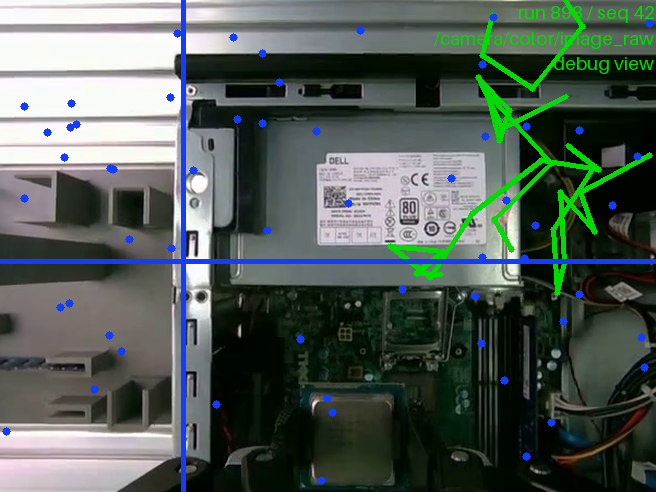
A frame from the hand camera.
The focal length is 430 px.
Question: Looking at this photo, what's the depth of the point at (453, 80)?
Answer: 19.1 cm.

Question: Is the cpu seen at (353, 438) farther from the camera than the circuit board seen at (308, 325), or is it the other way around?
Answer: The circuit board is deeper.

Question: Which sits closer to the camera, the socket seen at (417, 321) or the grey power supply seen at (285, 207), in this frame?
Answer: Closer: the grey power supply

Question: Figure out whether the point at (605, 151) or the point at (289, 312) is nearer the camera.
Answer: The point at (605, 151).

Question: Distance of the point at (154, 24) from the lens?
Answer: It's 36.8 cm away.

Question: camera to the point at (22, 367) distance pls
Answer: Its depth is about 32.9 cm.

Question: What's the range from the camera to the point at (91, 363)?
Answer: About 32.4 cm.

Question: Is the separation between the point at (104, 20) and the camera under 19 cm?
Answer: No.

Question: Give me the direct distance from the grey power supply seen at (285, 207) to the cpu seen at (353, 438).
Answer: Close to 10.2 cm.

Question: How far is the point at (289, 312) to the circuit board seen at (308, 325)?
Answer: My estimate is 1.8 cm.

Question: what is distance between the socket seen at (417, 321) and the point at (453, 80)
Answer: 19.7 cm or so.

